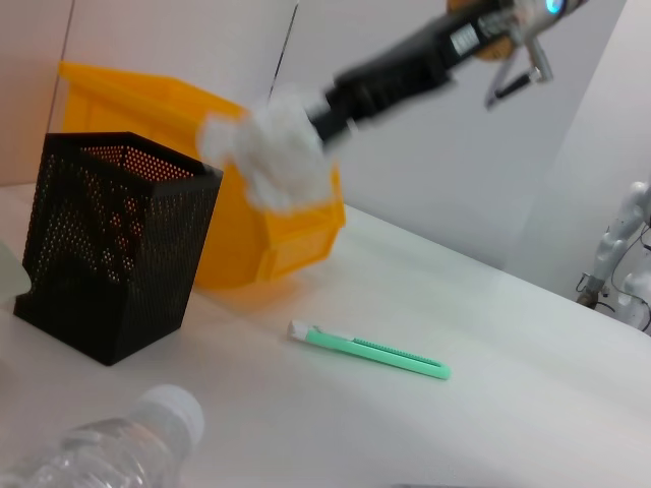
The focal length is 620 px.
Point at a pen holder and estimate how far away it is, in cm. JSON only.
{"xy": [125, 203], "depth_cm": 31.5}
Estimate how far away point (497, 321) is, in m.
0.62
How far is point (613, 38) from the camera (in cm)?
221.1
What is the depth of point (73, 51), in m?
0.54
